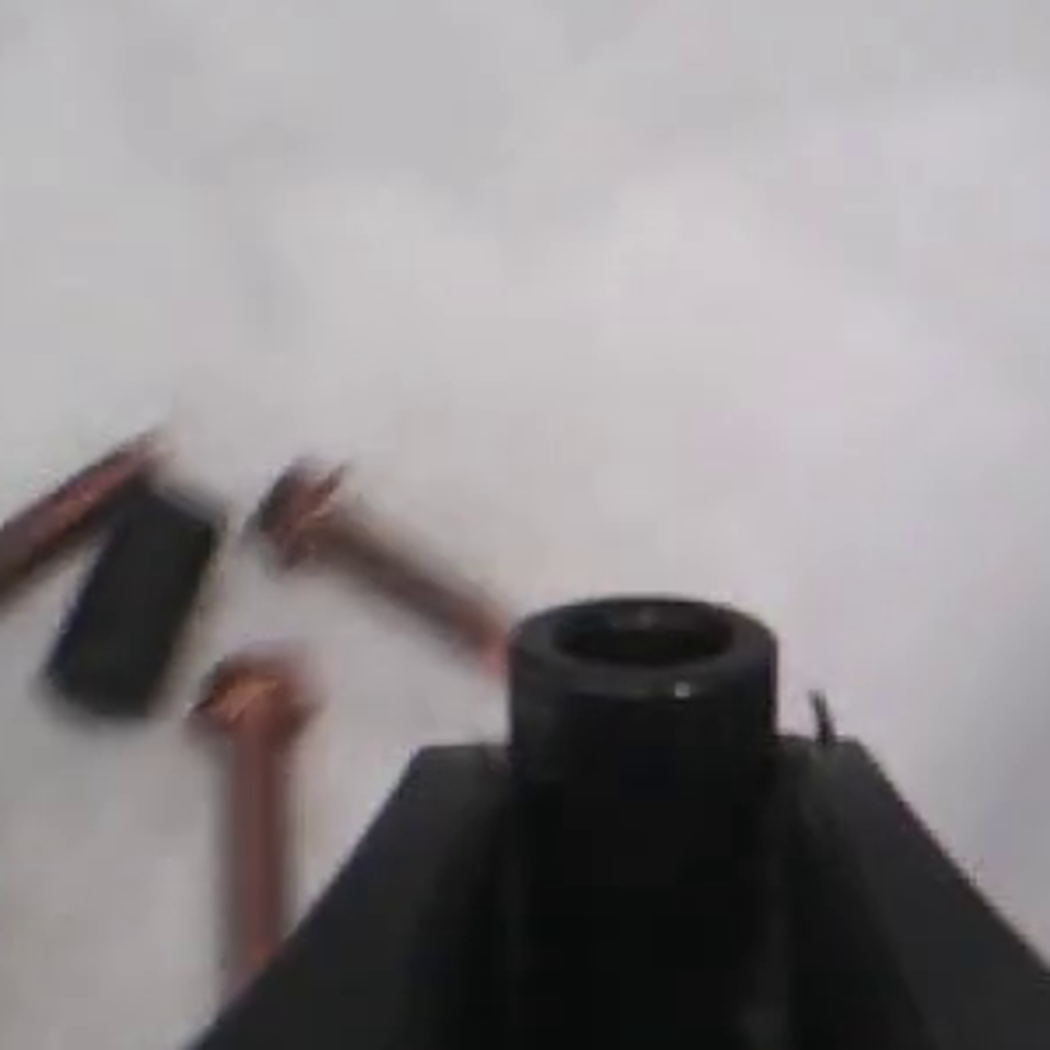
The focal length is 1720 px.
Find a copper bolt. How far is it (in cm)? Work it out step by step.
Position in the image: (257, 708)
Edge pixels: (224, 959), (263, 657)
Apparent size = √((263 − 224)² + (959 − 657)²) = 305 px
Physical size ≈ 5.6 cm
Distance = focal length × physical size ÷ apparent size = 1720 × 5.6 ÷ 305 = 31.6 cm
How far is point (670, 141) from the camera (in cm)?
46.9
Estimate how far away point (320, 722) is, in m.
0.33
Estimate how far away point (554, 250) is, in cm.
43.2
